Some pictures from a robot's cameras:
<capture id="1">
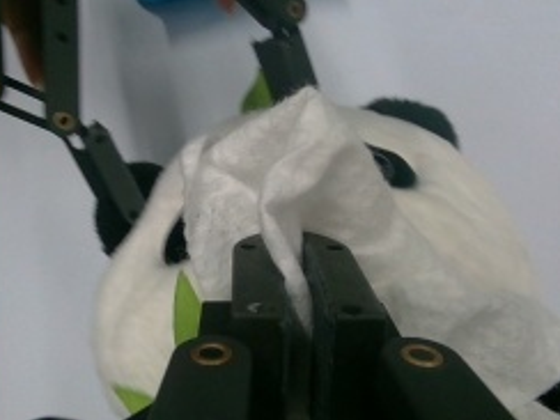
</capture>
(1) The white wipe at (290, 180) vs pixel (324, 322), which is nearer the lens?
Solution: pixel (324, 322)
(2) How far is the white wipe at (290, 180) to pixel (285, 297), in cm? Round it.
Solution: about 3 centimetres
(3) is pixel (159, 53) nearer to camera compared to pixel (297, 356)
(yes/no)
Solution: no
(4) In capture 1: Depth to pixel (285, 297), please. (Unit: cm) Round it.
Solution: about 8 centimetres
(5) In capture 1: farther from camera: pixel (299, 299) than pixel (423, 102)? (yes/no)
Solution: no
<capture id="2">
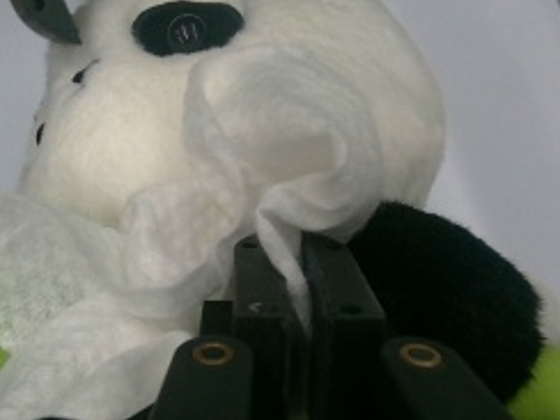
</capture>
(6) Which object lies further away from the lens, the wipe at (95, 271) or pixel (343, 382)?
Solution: the wipe at (95, 271)
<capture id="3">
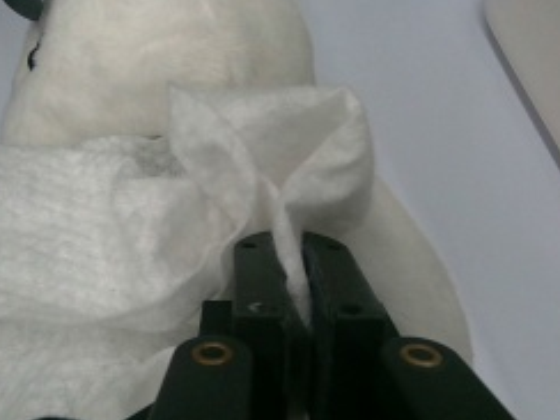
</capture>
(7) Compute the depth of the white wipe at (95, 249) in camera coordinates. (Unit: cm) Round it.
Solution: about 13 centimetres
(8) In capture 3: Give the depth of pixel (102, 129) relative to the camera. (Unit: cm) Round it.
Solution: about 16 centimetres
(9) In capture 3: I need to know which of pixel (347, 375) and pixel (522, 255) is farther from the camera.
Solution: pixel (522, 255)
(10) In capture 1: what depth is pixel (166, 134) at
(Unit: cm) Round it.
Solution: about 26 centimetres
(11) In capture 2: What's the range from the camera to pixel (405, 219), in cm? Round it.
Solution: about 12 centimetres
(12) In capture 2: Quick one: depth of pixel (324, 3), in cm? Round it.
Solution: about 12 centimetres
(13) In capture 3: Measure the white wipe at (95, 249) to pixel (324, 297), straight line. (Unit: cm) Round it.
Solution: about 7 centimetres
